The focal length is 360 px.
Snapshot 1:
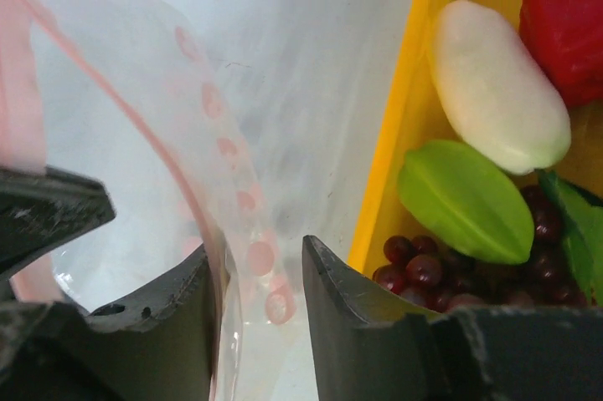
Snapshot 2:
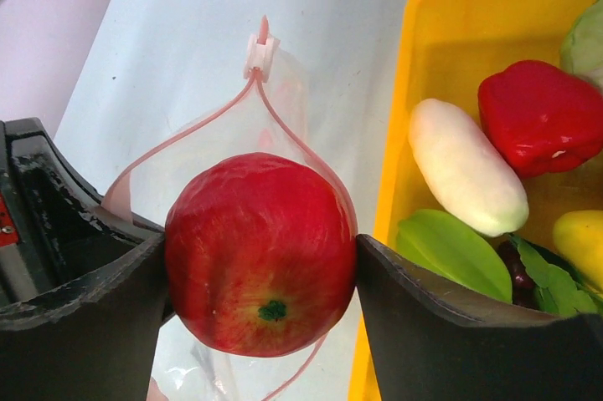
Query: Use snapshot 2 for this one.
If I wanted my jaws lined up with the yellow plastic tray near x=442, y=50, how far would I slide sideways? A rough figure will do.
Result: right 18 centimetres
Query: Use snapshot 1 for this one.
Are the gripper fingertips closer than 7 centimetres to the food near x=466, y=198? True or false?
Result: false
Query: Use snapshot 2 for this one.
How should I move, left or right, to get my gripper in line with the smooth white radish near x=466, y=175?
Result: right
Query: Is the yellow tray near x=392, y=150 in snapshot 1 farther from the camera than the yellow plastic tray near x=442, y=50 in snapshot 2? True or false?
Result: false
